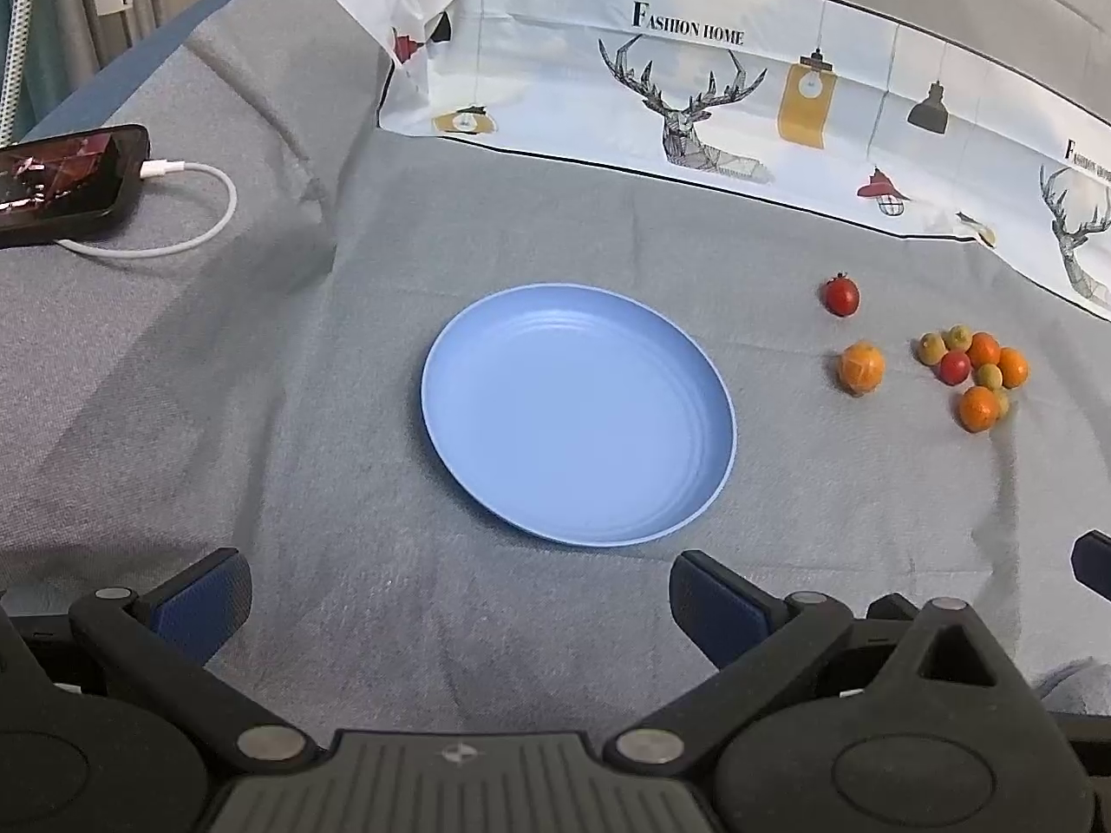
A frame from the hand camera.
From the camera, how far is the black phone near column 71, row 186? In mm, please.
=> 254 mm
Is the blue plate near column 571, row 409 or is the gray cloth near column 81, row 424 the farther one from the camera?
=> the blue plate
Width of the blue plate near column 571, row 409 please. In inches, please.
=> 7.6 in
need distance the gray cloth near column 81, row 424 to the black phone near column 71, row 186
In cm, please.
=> 12.1 cm
